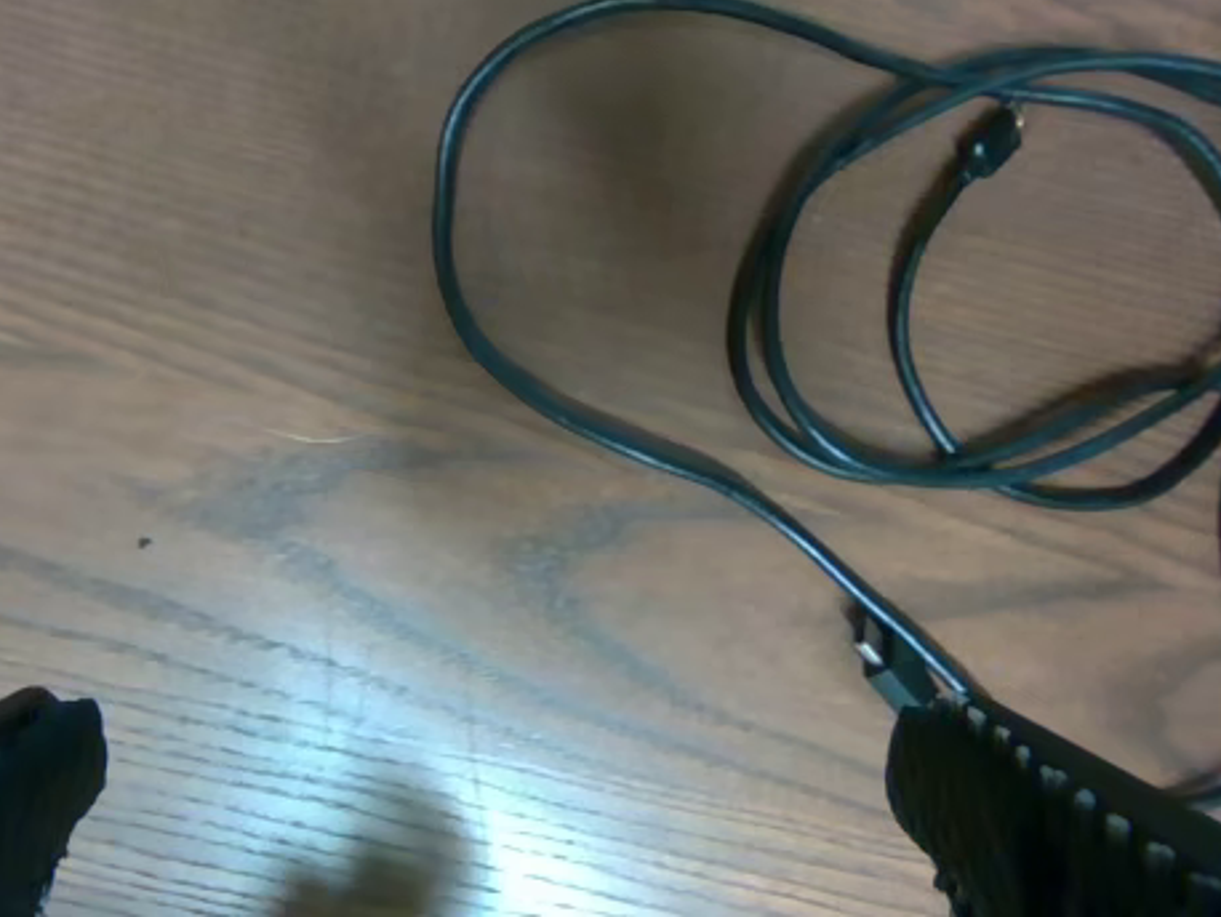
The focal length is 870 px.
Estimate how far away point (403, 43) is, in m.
0.291
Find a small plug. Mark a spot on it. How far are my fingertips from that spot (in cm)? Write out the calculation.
Where the fingertips would meet: pixel (495, 744), depth: about 9.5 cm
Small plug: pixel (993, 139), depth: about 29.3 cm
Ahead = object depth - fingertip depth = 29.3 - 9.5 = 19.8 cm
Right of the fingertips: about 16.7 cm
Down from the fingertips: about -13.5 cm
Distance = sqrt(ahead^2 + right^2 + down^2) = sqrt(19.8^2 + 16.7^2 + (-13.5)^2) = 29.2 cm
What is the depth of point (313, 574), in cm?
27.6
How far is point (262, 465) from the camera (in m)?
0.278
